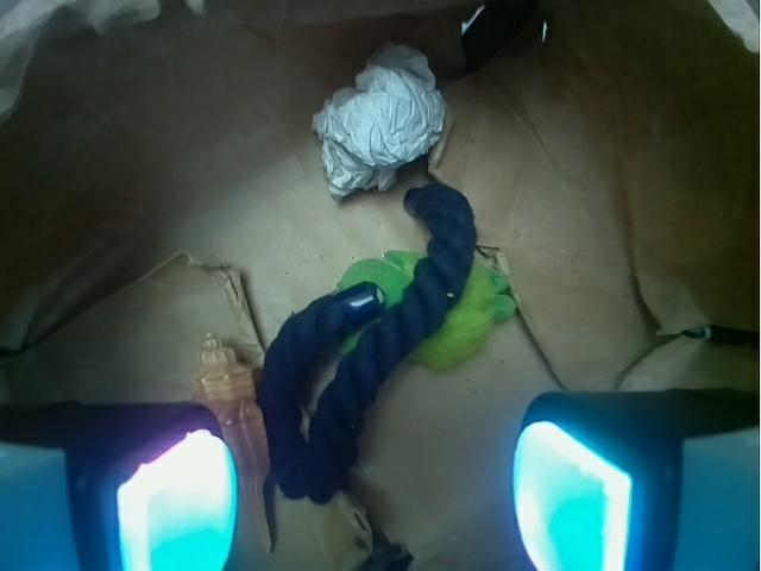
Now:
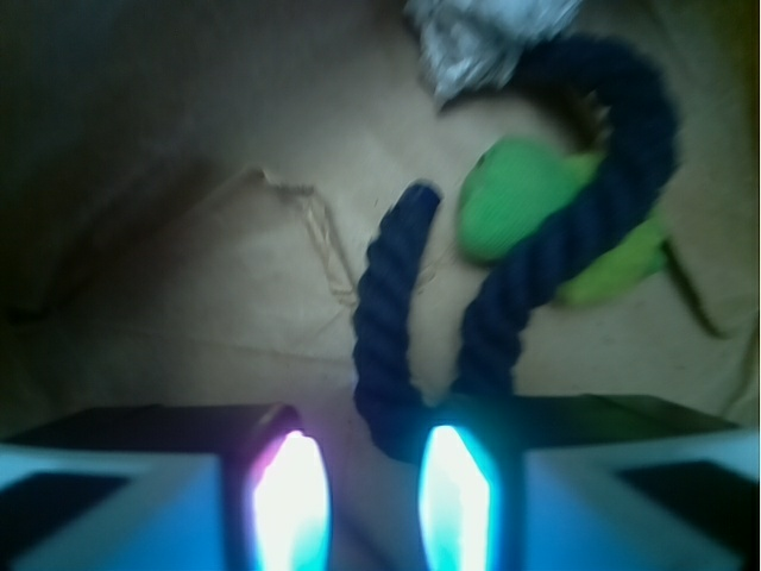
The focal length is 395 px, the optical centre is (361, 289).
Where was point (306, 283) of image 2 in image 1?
[225, 336]
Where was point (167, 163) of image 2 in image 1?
[121, 238]
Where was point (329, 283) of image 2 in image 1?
[241, 337]
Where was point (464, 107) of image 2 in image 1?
[359, 200]
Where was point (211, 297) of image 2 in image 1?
[151, 343]
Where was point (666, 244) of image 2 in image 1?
[523, 315]
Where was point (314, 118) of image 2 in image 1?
[240, 205]
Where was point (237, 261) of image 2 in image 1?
[173, 315]
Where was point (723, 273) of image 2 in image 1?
[574, 341]
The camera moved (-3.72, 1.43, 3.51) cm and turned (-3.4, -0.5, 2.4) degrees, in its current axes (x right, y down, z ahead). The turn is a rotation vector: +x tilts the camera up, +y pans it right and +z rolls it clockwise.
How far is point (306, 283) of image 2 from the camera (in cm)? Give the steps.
Same point in image 1: (225, 336)
Lens distortion: small
With the camera's turn undone = (225, 336) rotated by (3.4, 0.5, -2.4) degrees = (231, 318)
Shift in x = 231 − 306 = -75 px
Pixels from centre = 231 − 361 = -130 px
Depth = (focal length × move right − pixels from centre × move ahead) / shift = (395 × (-3.72) − (-130) × 3.51) / (-75) = (-1469.4 − (-456.3)) / (-75) = -1013.1 / (-75) = 13.5 cm
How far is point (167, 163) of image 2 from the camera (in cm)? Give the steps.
Same point in image 1: (121, 238)
Lens distortion: too large to triangulate
Estimated depth ≈ 12.4 cm
